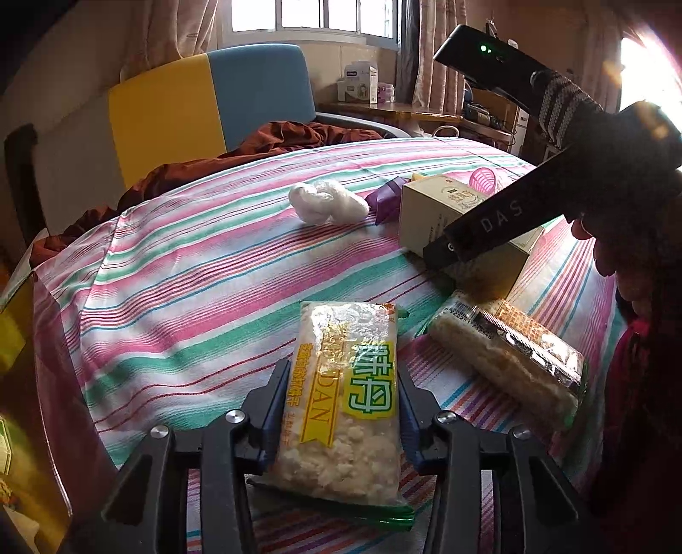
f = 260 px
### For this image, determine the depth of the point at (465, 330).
The camera is 0.124 meters from the point at (465, 330).

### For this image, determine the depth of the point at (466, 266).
The camera is 0.155 meters from the point at (466, 266).

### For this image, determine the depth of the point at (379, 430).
The camera is 0.083 meters from the point at (379, 430).

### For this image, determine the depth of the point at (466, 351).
The camera is 0.123 meters from the point at (466, 351).

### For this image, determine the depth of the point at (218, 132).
The camera is 0.687 meters from the point at (218, 132).

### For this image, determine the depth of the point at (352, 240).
The camera is 0.207 meters from the point at (352, 240).

